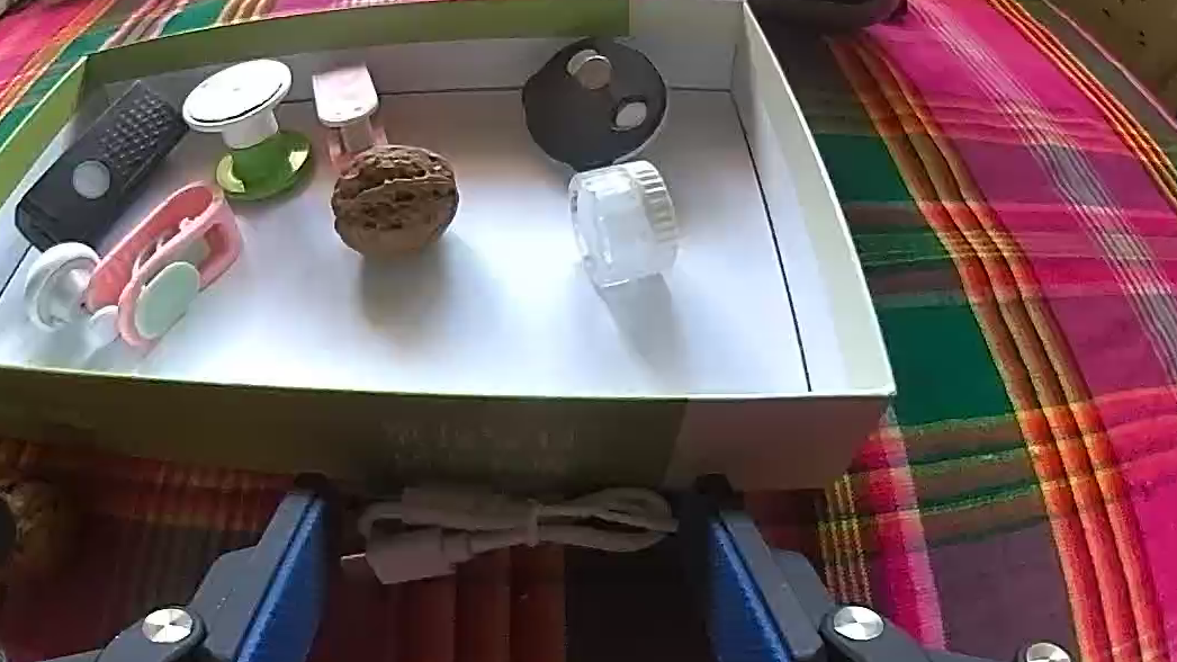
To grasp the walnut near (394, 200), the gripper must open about 0.032 m.
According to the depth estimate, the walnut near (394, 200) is 0.161 m from the camera.
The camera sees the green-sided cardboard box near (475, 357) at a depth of 0.157 m.
